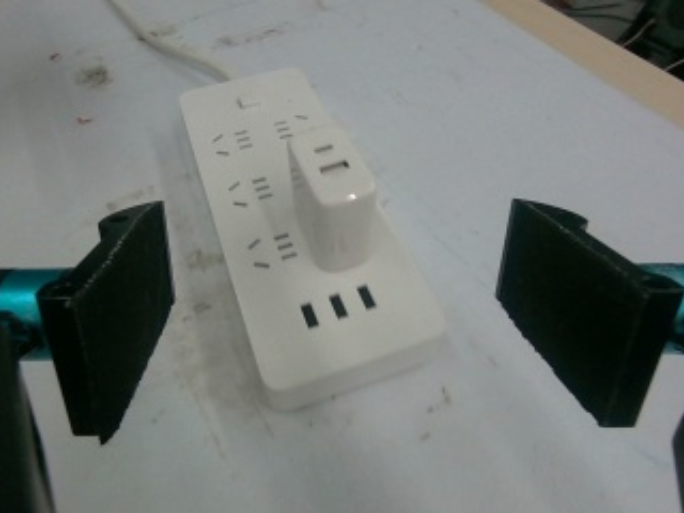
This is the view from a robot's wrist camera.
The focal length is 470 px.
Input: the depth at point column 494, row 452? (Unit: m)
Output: roughly 0.210 metres
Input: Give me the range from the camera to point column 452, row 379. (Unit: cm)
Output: roughly 22.8 centimetres
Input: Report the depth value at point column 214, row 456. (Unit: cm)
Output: roughly 20.2 centimetres
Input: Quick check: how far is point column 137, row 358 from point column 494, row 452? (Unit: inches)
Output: roughly 6.8 inches
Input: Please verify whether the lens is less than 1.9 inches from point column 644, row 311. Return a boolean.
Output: false
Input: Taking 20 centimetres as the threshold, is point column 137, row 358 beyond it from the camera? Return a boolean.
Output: false
